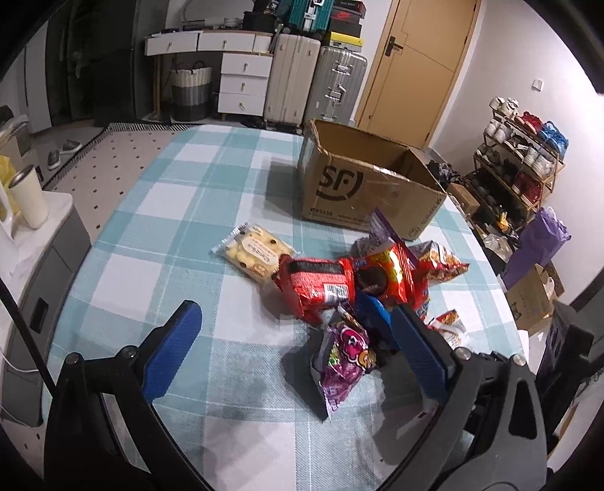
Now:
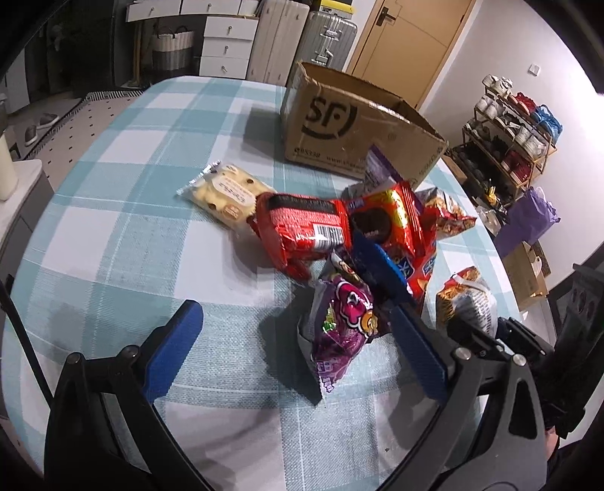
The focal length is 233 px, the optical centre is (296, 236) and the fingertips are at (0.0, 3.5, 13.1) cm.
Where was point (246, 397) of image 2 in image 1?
[268, 413]
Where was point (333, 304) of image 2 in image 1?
[337, 344]
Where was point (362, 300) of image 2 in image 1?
[360, 342]
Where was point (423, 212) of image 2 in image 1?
[418, 266]
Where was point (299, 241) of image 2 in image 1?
[313, 298]
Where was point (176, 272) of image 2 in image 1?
[215, 317]
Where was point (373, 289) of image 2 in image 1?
[369, 333]
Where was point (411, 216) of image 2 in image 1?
[405, 271]
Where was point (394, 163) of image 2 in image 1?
[394, 223]
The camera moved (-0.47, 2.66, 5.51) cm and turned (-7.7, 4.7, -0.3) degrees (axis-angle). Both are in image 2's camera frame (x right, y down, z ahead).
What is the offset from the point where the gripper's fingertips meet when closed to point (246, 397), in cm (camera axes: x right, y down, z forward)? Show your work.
In image 1: (268, 413)
Lens distortion: too large to triangulate
Depth by eye: about 14.1 cm
Right of the camera: about -3.7 cm
Down from the camera: about 12.1 cm
Offset = (right, down, depth) - fingertips = (-3.7, 12.1, 14.1) - (0.0, 3.5, 13.1) = (-3.7, 8.6, 1.0) cm
Between the fingers? no
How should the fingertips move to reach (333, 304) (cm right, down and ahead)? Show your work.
In image 1: (337, 344)
Lens distortion: too large to triangulate
Depth by eye: about 15.8 cm
Right of the camera: about 2.7 cm
Down from the camera: about 4.8 cm
Offset = (right, down, depth) - fingertips = (2.7, 4.8, 15.8) - (0.0, 3.5, 13.1) = (2.7, 1.3, 2.7) cm
Between the fingers? no
